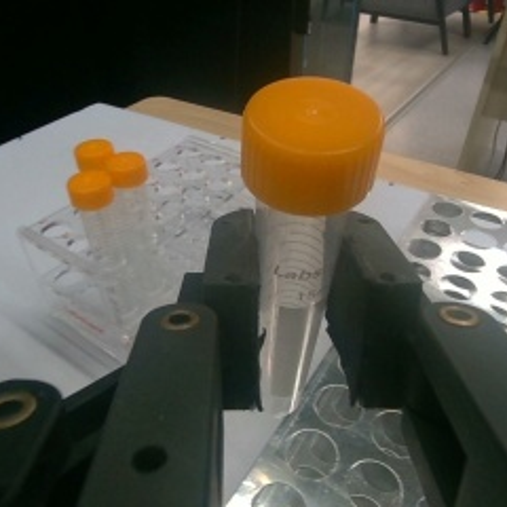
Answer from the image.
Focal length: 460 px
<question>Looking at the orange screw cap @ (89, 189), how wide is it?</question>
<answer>0.020 m.</answer>
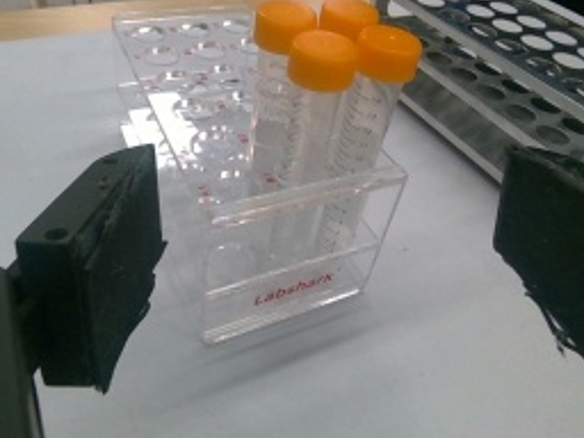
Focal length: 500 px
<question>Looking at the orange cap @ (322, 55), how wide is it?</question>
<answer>0.020 m.</answer>
